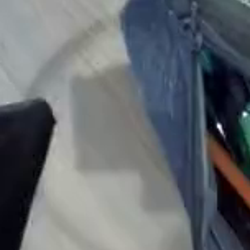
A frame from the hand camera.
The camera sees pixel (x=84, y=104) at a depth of 39.7 cm.
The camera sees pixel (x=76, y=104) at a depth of 39.7 cm.
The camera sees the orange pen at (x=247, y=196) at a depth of 35.7 cm.
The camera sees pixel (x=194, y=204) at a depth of 31.9 cm.
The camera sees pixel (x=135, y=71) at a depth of 36.6 cm.
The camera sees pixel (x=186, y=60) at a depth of 29.7 cm.
